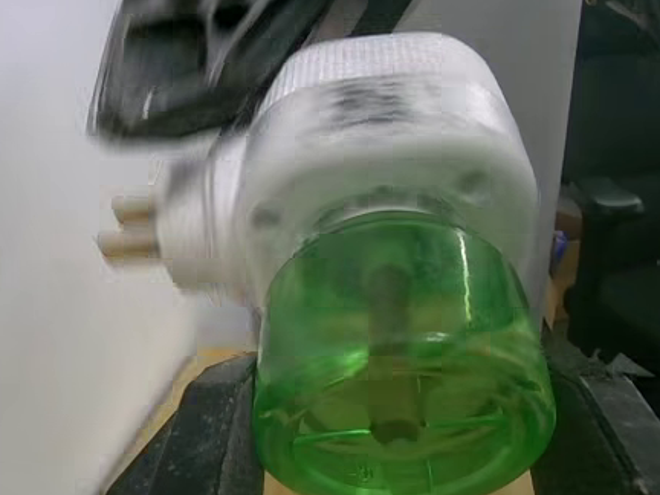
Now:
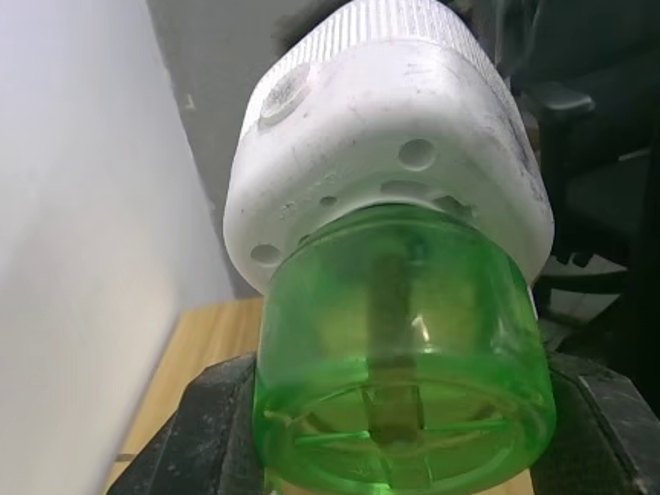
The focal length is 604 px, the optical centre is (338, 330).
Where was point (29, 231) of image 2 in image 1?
[57, 252]
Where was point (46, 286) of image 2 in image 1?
[63, 310]
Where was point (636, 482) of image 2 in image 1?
on the gripper
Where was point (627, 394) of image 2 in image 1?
on the gripper
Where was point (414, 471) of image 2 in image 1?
on the gripper
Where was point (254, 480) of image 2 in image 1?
on the gripper
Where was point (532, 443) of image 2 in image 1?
on the gripper
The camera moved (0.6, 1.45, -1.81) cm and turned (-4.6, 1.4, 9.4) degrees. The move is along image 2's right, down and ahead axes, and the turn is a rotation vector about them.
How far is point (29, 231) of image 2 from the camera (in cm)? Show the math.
In image 1: (57, 252)
Lens distortion: small
Without the rotation = (57, 252) rotated by (4.6, -1.4, -9.4) degrees = (23, 251)
Disparity in y = 251 - 231 = 20 px
Pixels from centre = 251 - 330 = -79 px
Depth = (focal length * move down - pixels from centre * move ahead) / disparity = (604 * 1.45 - (-79) * (-1.81)) / 20 = (875.8 - 142.99) / 20 = 732.81 / 20 = 36.6 cm
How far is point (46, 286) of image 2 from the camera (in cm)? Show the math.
In image 1: (63, 310)
Lens distortion: small
Without the rotation = (63, 310) rotated by (4.6, -1.4, -9.4) degrees = (41, 308)
Disparity in y = 308 - 286 = 22 px
Pixels from centre = 308 - 330 = -22 px
Depth = (focal length * move down - pixels from centre * move ahead) / disparity = (604 * 1.45 - (-22) * (-1.81)) / 22 = (875.8 - 39.82) / 22 = 835.98 / 22 = 38.0 cm
